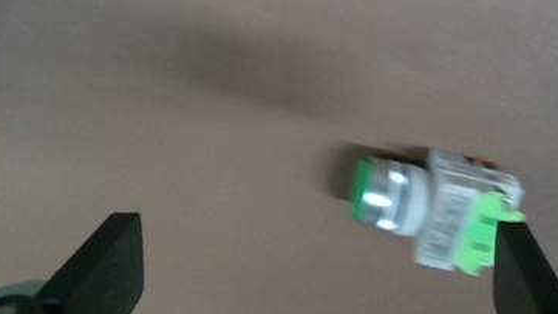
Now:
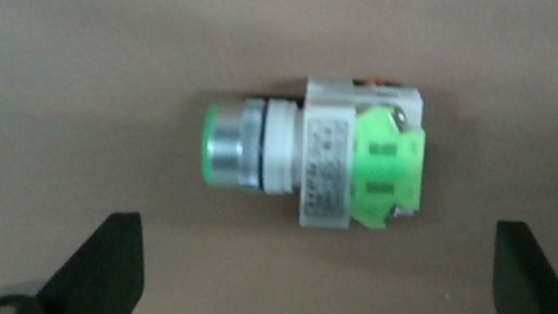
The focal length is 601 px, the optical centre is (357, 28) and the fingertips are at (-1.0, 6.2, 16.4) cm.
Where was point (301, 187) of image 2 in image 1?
[423, 236]
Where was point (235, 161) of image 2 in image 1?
[382, 210]
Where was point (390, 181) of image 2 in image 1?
[489, 244]
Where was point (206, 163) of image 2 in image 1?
[358, 207]
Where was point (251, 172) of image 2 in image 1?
[389, 218]
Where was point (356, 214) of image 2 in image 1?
[458, 262]
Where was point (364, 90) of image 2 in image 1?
[475, 168]
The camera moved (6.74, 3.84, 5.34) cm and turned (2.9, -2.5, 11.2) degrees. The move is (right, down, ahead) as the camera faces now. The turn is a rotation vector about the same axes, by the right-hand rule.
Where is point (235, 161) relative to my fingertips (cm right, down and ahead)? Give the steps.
Same point in image 1: (382, 210)
Lens distortion: small
Without the rotation = (382, 210) rotated by (-2.9, 2.5, -11.2) degrees = (447, 233)
Shift in x = 447 − 235 = 212 px
Pixels from centre = 447 − 357 = 90 px
Depth = (focal length × move right − pixels from centre × move ahead) / shift = (601 × 6.74 − 90 × 5.34) / 212 = (4050.74 − 480.6) / 212 = 3570.14 / 212 = 16.8 cm
Right of the camera = (x − centre x) × depth / focal length = (235 − 357) × 16.8 / 601 = -3.4 cm
Down from the camera = (y − centre y) × depth / focal length = (161 − 28) × 16.8 / 601 = 3.7 cm
From the fingertips = (right, down, depth) − fingertips = (-3.4, 3.7, 16.8) − (-1.0, 6.2, 16.4) = (-2.4, -2.5, 0.4) cm
Between the fingers? no
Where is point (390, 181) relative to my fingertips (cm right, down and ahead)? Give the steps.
Same point in image 1: (489, 244)
Lens distortion: small
Without the rotation = (489, 244) rotated by (-2.9, 2.5, -11.2) degrees = (563, 248)
Shift in x = 563 − 390 = 173 px
Pixels from centre = 563 − 357 = 206 px
Depth = (focal length × move right − pixels from centre × move ahead) / shift = (601 × 6.74 − 206 × 5.34) / 173 = (4050.74 − 1100.04) / 173 = 2950.7 / 173 = 17.1 cm
Right of the camera = (x − centre x) × depth / focal length = (390 − 357) × 17.1 / 601 = 0.9 cm
Down from the camera = (y − centre y) × depth / focal length = (181 − 28) × 17.1 / 601 = 4.4 cm
From the fingertips = (right, down, depth) − fingertips = (0.9, 4.4, 17.1) − (-1.0, 6.2, 16.4) = (1.9, -1.8, 0.7) cm
Between the fingers? maybe
